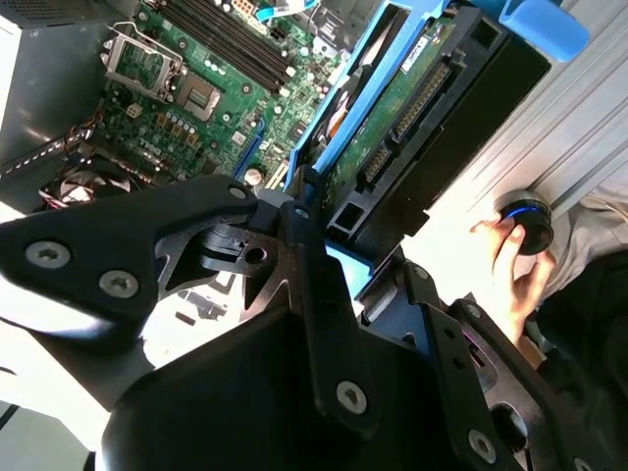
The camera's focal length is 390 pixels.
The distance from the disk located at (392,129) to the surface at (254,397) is 8.4 centimeters.
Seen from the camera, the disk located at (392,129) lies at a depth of 11.5 centimeters.
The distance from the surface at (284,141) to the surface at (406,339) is 35.8 centimeters.
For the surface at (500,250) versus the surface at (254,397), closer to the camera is the surface at (254,397).
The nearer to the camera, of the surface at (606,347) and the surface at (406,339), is the surface at (406,339).
